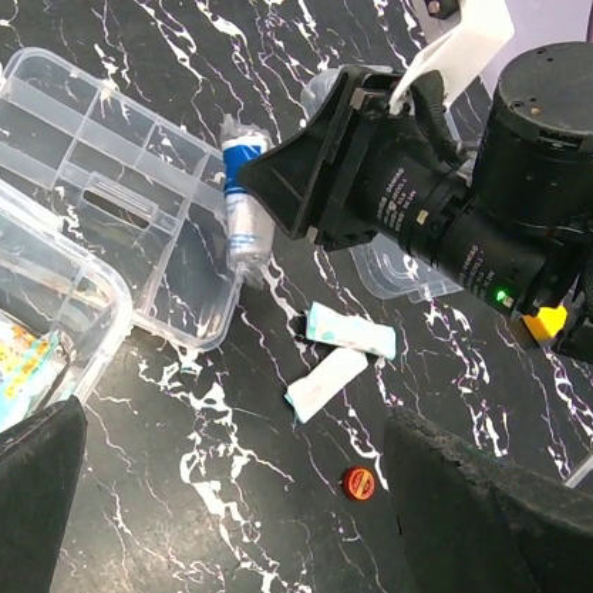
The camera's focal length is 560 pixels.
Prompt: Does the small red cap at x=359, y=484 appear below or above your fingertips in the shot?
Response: Below

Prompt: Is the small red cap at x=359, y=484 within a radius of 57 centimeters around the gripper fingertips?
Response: Yes

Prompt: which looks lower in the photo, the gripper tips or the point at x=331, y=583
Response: The point at x=331, y=583

